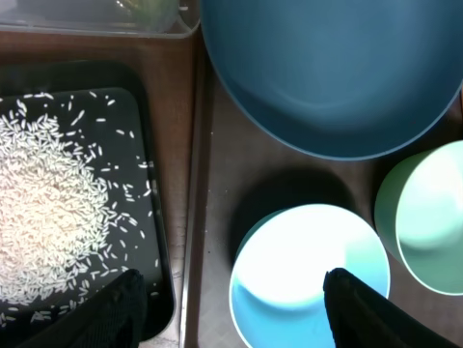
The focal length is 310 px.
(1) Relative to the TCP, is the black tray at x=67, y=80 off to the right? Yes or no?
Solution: No
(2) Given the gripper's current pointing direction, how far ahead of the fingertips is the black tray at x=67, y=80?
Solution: 159 mm
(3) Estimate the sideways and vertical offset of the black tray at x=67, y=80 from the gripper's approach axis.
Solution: Left 119 mm, then up 34 mm
